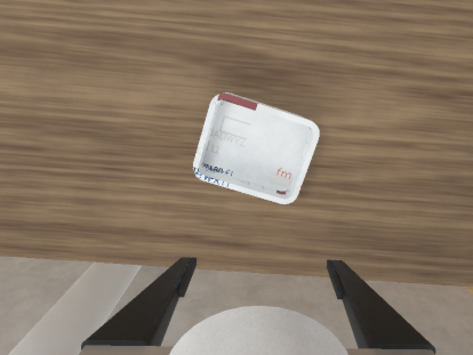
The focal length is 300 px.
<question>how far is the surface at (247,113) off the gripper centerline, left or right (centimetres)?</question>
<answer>left by 1.6 cm</answer>
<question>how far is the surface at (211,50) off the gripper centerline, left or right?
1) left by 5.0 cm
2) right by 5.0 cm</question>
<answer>1</answer>
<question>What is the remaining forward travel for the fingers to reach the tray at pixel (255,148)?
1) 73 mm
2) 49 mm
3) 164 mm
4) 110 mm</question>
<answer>3</answer>
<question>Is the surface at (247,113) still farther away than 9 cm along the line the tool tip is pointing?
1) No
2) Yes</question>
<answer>2</answer>
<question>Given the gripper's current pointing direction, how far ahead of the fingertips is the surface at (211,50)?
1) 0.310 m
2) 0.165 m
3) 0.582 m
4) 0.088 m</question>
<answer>2</answer>
